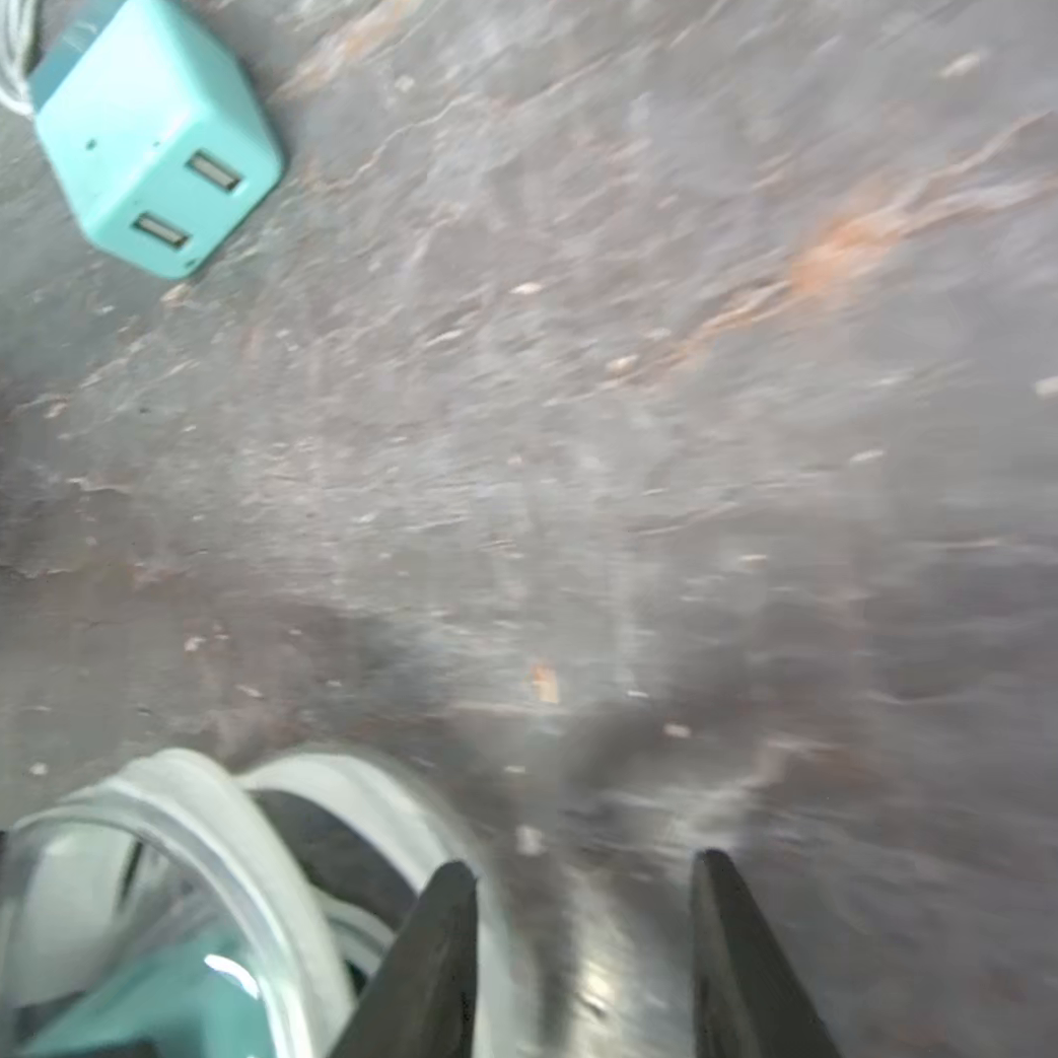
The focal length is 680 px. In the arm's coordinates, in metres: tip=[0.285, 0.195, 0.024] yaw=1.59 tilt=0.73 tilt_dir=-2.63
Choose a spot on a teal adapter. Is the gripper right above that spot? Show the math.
Teal adapter: pixel (153, 129)
Where the gripper would land: (618, 877)
Gap right in the image ~ -0.087 m
Gap up in the image ~ 0.130 m
Image right, in the arm's axes = (cos(yaw), sin(yaw)) = (cos(1.59), sin(1.59)) = (-0.019, 1.000)
Image up, in the arm's axes = (-sin(yaw), cos(yaw)) = (-1.000, -0.019)
Move = gap right * image right + gap up * image up = -0.087 * (-0.019, 1.000) + 0.130 * (-1.000, -0.019) = (-0.128, -0.089) m
New position = tip + move = (0.285, 0.195) + (-0.128, -0.089) = (0.157, 0.106) m
Length of the move = sqrt((-0.128)**2 + (-0.089)**2) = 0.156 m
Lined up (within 0.02 m)? 0.156 >= 0.02, so no
